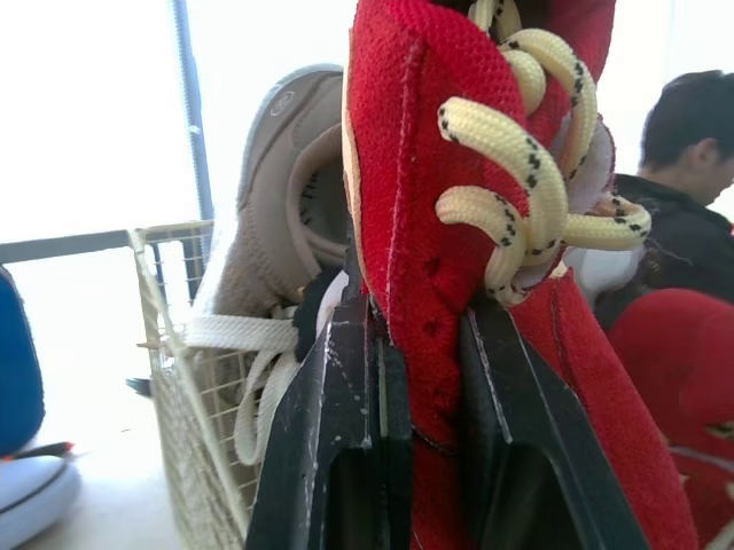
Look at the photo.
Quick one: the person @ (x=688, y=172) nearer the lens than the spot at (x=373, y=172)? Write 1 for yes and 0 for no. 0
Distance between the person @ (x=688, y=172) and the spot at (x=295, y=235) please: 98.2 cm.
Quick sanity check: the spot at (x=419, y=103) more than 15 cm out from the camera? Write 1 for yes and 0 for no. 0
